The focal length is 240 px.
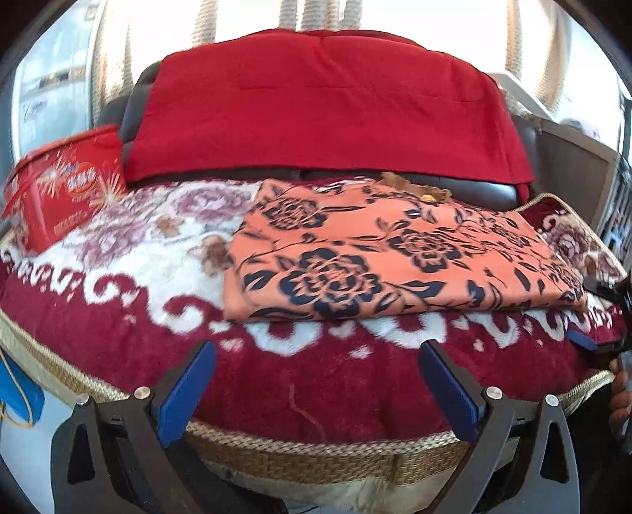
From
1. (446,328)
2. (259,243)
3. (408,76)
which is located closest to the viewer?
(446,328)

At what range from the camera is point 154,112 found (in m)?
0.49

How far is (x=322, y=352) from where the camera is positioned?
0.561 ft

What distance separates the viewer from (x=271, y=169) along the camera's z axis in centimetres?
53.7

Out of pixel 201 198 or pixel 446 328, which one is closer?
pixel 446 328

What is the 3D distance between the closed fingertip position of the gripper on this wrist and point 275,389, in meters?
0.06

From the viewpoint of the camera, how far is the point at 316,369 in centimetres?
16.1

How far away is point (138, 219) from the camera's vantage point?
301 millimetres

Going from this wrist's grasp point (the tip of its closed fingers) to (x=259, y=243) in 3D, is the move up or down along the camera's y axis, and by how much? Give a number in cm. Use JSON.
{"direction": "up", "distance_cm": 5.8}

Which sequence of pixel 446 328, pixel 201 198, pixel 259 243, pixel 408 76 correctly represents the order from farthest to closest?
1. pixel 408 76
2. pixel 201 198
3. pixel 259 243
4. pixel 446 328

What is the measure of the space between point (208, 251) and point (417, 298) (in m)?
0.23

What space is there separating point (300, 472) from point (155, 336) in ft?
0.50

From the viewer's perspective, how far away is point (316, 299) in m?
0.18

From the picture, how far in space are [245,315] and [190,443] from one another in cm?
11.0

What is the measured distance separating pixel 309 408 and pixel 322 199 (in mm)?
243

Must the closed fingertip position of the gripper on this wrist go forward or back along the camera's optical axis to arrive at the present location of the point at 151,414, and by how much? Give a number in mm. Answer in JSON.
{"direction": "back", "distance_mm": 77}

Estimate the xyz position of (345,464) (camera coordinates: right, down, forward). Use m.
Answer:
(0.020, 0.129, 0.119)

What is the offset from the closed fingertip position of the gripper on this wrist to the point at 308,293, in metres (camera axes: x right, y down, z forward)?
(-0.005, -0.016, 0.048)

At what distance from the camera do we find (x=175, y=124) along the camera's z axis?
50.4cm

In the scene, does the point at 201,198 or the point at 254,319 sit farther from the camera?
the point at 201,198

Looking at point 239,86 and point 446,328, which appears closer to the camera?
point 446,328

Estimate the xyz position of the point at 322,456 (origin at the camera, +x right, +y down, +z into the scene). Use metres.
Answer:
(0.004, 0.122, 0.121)

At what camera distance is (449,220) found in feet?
0.92

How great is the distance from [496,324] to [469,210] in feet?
0.69

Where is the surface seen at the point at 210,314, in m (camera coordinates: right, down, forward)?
(-0.092, 0.041, 0.193)

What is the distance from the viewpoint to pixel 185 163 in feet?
1.70

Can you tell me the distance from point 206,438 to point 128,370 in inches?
3.23
